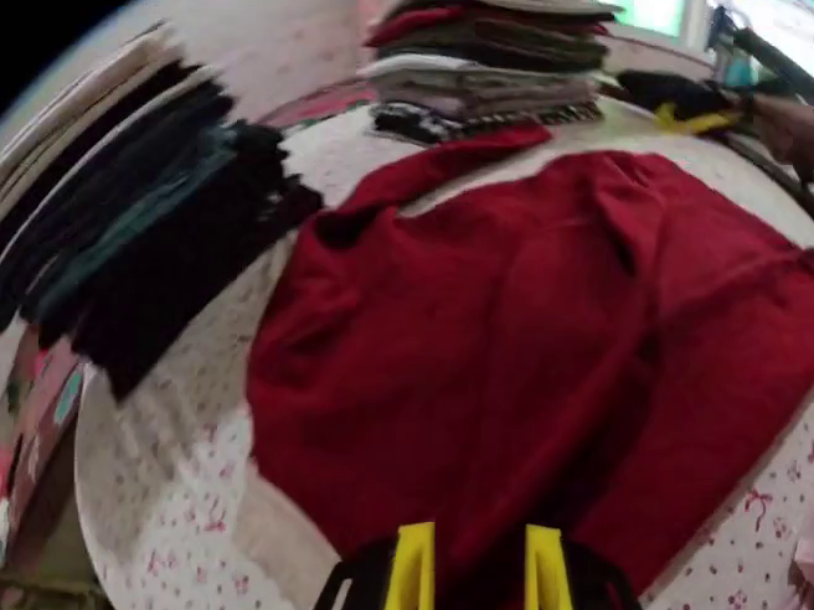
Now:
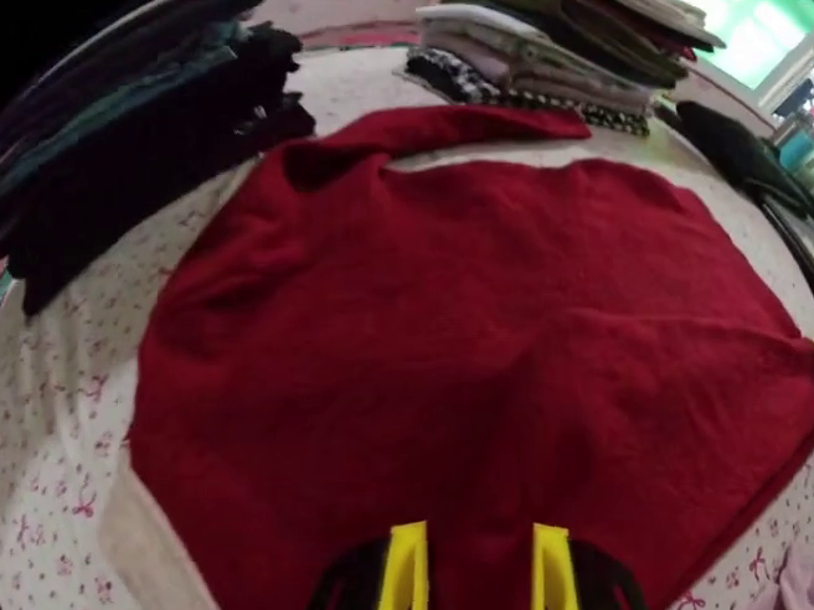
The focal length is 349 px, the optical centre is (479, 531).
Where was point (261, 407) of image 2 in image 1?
[358, 412]
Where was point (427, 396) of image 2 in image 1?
[484, 374]
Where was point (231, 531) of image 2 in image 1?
[351, 506]
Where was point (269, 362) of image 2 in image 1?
[357, 380]
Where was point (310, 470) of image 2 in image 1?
[407, 448]
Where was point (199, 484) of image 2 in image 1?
[319, 478]
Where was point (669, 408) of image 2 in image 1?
[683, 335]
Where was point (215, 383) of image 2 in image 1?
[317, 404]
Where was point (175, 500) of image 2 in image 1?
[300, 494]
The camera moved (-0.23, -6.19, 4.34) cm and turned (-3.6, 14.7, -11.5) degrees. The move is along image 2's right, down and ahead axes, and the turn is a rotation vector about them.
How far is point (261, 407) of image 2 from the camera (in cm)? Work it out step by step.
Match in image 1: (358, 412)
Lens distortion: too large to triangulate
Depth by eye ≈ 19.4 cm
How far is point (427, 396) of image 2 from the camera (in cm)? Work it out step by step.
Match in image 1: (484, 374)
Lens distortion: too large to triangulate
Depth by eye ≈ 21.6 cm
